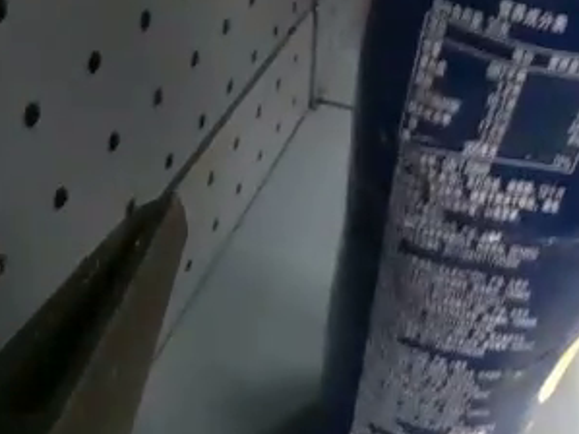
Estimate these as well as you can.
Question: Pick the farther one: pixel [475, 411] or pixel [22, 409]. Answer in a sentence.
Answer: Between pixel [475, 411] and pixel [22, 409], the object deeper in the scene is pixel [475, 411].

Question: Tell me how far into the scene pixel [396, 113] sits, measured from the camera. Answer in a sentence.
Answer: The distance from the camera to pixel [396, 113] comes out to 10.5 centimeters.

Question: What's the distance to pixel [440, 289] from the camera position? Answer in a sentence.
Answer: The depth of pixel [440, 289] is 12.1 centimeters.

